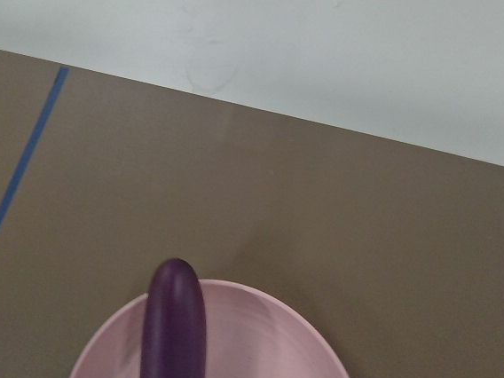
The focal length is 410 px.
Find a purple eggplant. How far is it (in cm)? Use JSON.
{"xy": [174, 335], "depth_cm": 23.7}
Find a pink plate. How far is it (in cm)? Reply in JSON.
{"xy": [264, 350], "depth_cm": 27.5}
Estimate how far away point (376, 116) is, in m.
0.392
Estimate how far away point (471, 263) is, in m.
0.261
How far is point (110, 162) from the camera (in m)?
0.348
